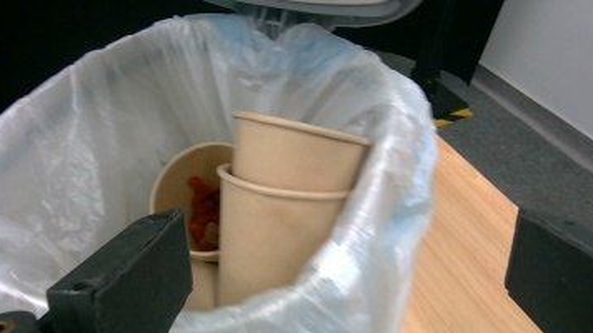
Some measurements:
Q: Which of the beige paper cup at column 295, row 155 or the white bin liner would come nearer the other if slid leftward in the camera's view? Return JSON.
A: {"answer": "the beige paper cup"}
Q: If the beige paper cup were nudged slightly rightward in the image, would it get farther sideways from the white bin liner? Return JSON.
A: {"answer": "yes"}
